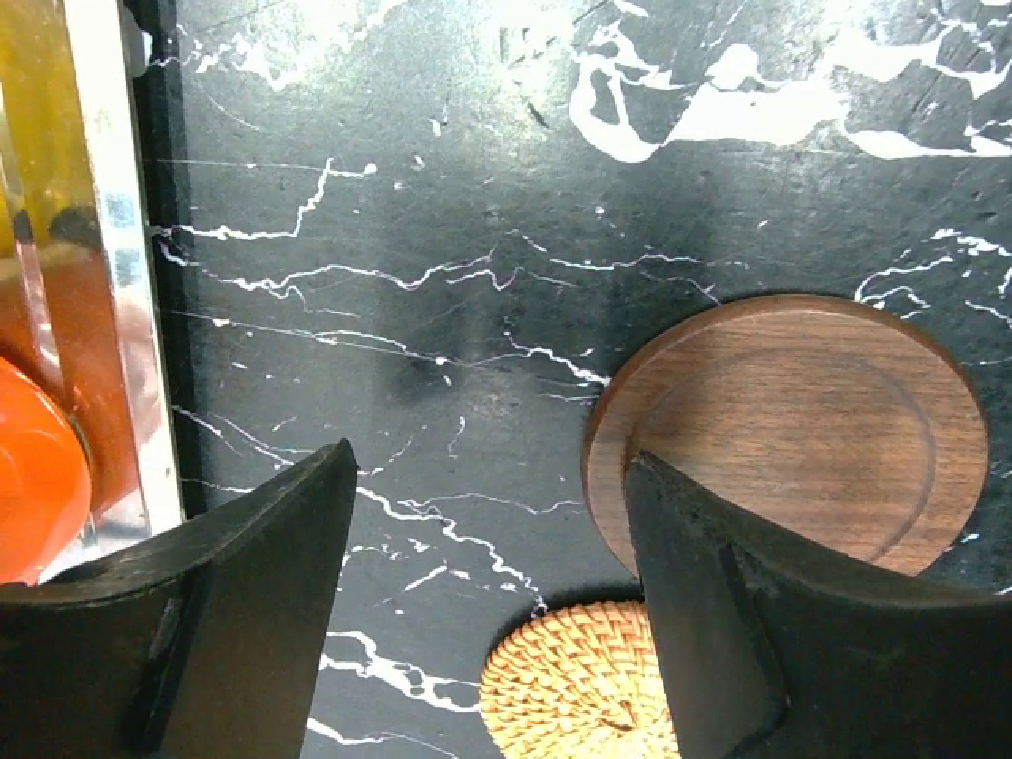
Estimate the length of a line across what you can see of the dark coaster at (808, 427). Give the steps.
Actual size ≈ 8.6 cm
Edge pixels: (587, 434), (987, 434)
Size in pixels = 987 − 587 = 400 px
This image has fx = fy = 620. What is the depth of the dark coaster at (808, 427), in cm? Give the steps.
Distance from the camera = focal length × actual size / size in pixels = 620 × 8.6 / 400 = 13.3 cm
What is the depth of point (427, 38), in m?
0.124
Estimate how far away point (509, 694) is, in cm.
19.8
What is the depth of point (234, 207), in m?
0.147
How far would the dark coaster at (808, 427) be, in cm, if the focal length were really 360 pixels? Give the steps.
Distance from the camera = focal length × actual size / size in pixels = 360 × 8.6 / 400 = 7.7 cm
